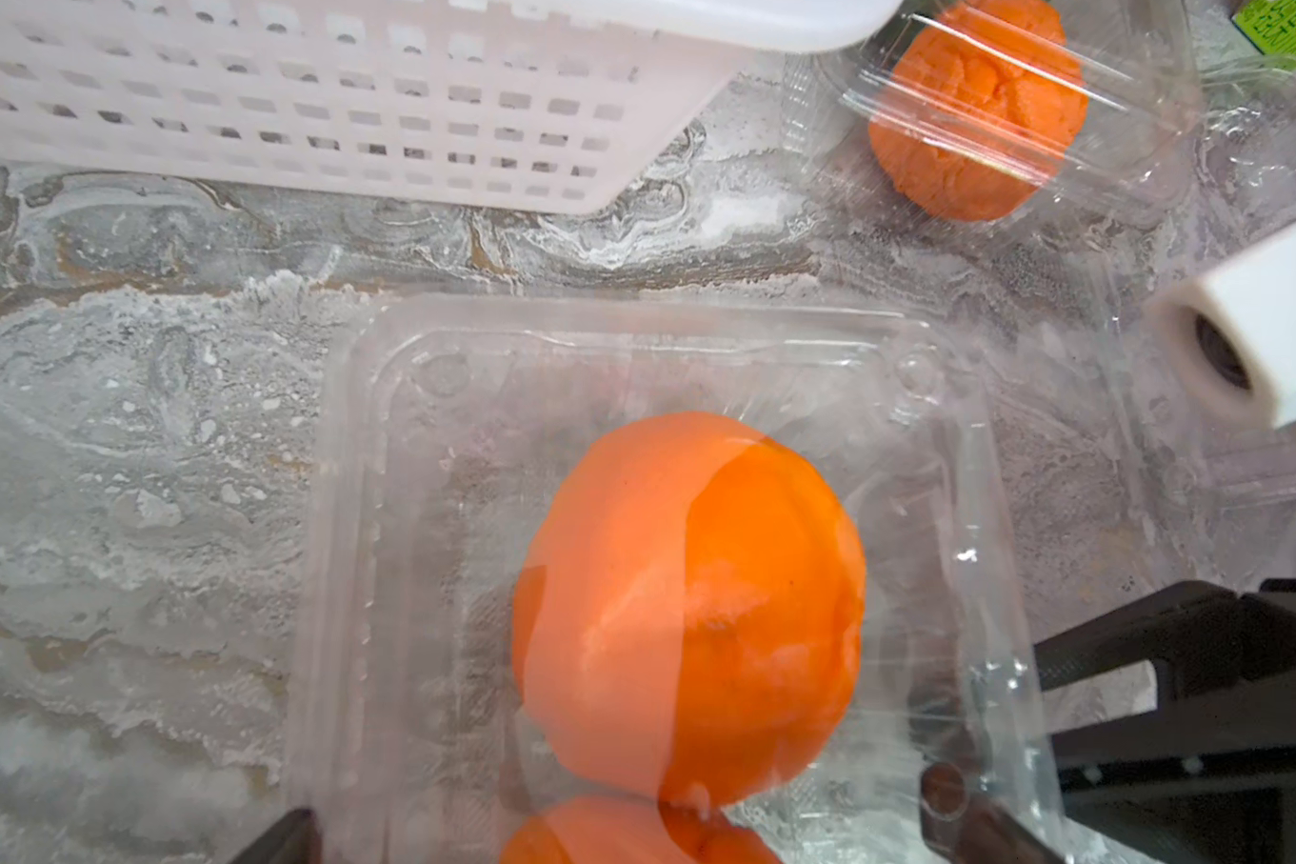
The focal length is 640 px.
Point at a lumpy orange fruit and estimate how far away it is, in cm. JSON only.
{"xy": [1004, 82], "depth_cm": 20.1}
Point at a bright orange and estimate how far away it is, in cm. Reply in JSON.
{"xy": [680, 673], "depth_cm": 11.2}
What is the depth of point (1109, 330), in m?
0.267
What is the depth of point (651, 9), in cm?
10.0
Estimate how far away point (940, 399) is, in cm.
23.0
